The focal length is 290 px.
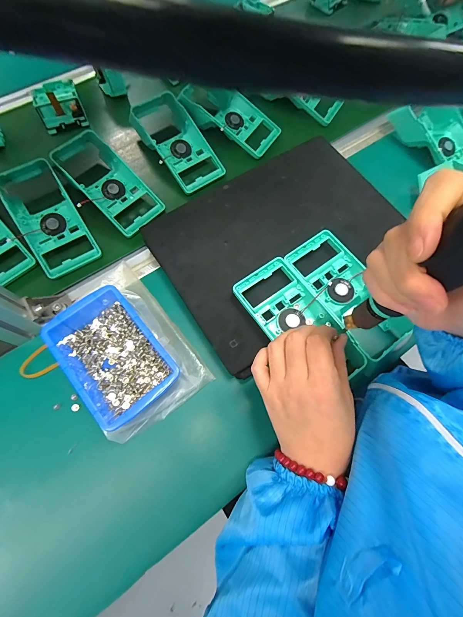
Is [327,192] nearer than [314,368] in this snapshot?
No

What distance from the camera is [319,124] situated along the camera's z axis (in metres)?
0.528

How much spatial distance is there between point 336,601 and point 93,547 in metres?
0.284

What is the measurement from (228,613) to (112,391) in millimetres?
232

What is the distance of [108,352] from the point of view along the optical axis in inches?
14.37

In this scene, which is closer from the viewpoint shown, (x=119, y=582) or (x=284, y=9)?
(x=119, y=582)

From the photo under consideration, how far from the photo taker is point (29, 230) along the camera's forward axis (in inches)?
16.23

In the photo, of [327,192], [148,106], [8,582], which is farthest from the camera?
[148,106]

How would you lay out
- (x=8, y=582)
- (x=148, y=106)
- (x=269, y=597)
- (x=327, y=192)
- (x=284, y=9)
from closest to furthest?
(x=269, y=597) < (x=8, y=582) < (x=327, y=192) < (x=148, y=106) < (x=284, y=9)

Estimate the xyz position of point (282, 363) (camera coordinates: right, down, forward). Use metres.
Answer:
(0.048, 0.051, 0.266)

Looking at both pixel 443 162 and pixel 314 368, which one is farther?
pixel 443 162

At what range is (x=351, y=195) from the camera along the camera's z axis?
17.39 inches

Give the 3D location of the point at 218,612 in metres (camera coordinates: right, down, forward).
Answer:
(-0.011, 0.258, 0.242)

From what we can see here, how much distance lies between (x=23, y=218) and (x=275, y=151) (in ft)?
1.507

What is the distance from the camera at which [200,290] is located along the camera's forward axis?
1.205 feet

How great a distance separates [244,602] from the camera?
0.231m

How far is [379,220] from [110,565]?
558 mm

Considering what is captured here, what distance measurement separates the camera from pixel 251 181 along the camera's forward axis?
43.4 centimetres

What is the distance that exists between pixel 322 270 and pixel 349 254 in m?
0.042

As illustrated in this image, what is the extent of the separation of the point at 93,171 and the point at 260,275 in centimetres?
35.7

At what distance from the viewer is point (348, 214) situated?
43.1 centimetres

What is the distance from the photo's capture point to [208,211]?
1.356 ft

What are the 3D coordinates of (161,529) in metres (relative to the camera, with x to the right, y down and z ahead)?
(-0.080, 0.253, 0.327)
